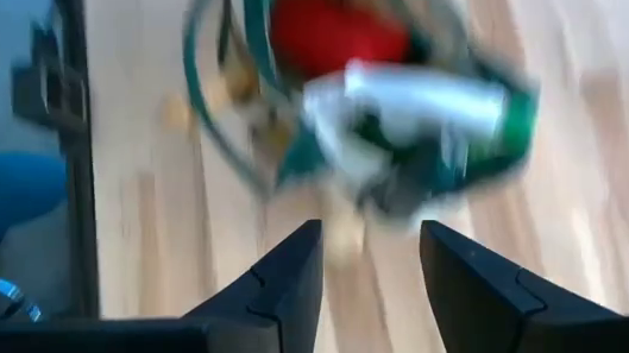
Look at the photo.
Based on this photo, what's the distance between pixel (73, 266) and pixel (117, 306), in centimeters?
5.2
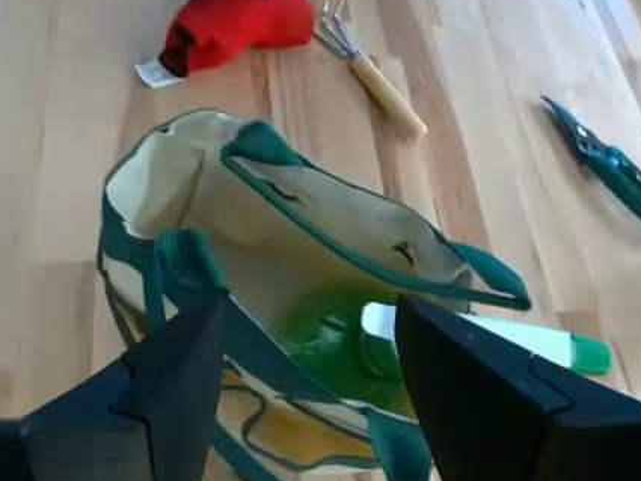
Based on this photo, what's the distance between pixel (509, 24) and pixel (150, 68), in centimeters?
38.6
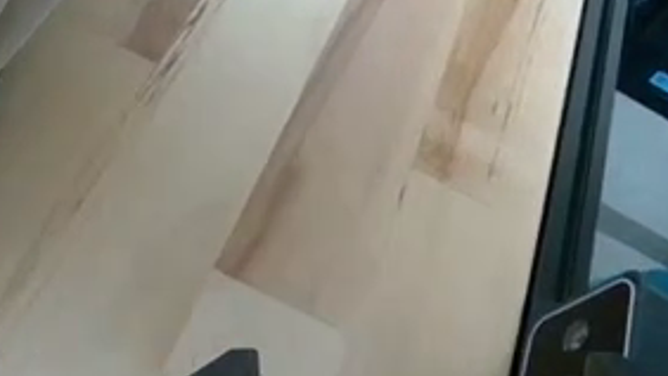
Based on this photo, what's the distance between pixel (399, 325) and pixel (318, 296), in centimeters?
2.7
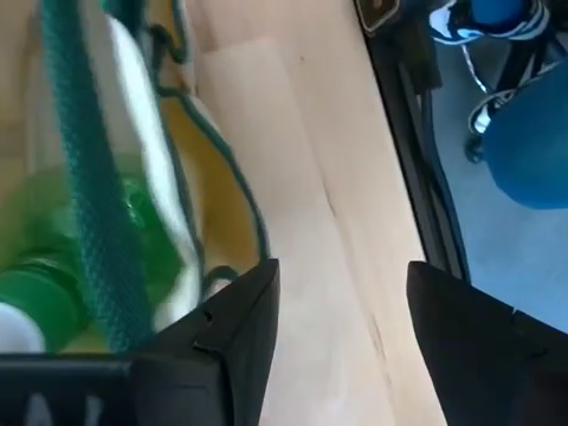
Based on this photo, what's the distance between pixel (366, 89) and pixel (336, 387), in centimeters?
19.4
